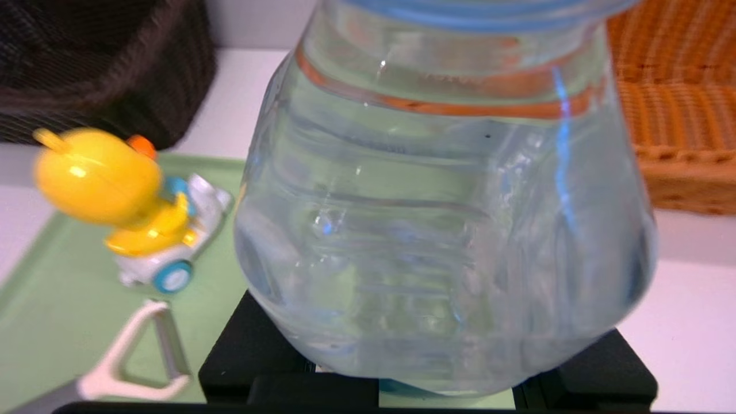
[request] ok so the surface at x=52, y=114 and the surface at x=62, y=155, which one is further away from the camera in this shot
[reply] The surface at x=52, y=114 is deeper.
[request] ok so the surface at x=206, y=132 and the surface at x=137, y=327, which one is further away from the camera in this shot
[reply] The surface at x=206, y=132 is deeper.
[request] ok so the surface at x=30, y=127 and the surface at x=682, y=191, which one is further away from the camera in this shot
[reply] The surface at x=30, y=127 is deeper.
